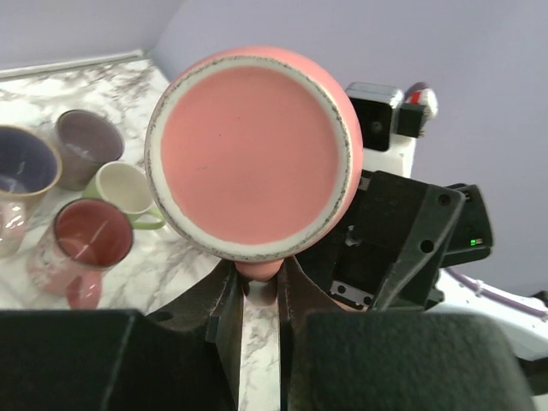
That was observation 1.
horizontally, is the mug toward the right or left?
Left.
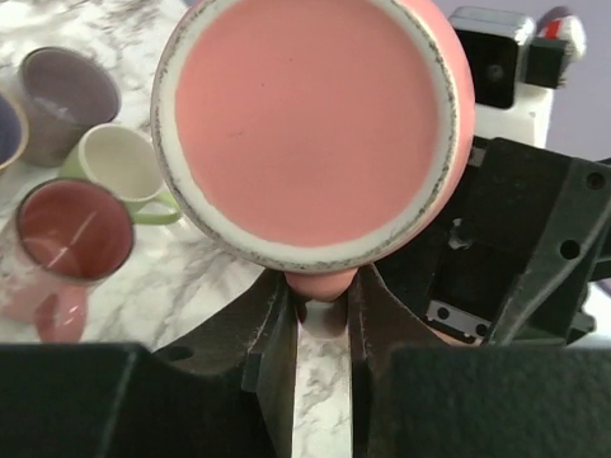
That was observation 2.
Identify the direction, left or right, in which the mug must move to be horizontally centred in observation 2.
Right.
